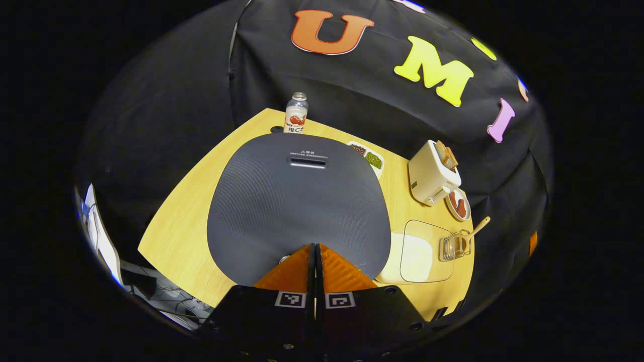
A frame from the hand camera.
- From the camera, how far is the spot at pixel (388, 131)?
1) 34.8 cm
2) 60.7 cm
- 2)
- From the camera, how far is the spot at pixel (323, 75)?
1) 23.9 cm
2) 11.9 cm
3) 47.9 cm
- 3)
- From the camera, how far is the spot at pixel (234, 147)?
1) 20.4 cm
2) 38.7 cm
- 2)
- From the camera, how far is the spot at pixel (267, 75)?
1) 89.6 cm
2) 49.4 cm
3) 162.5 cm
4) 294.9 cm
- 2)
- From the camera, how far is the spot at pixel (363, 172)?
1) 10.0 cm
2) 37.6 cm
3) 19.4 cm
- 3)
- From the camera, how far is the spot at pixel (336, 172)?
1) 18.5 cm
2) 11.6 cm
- 1)
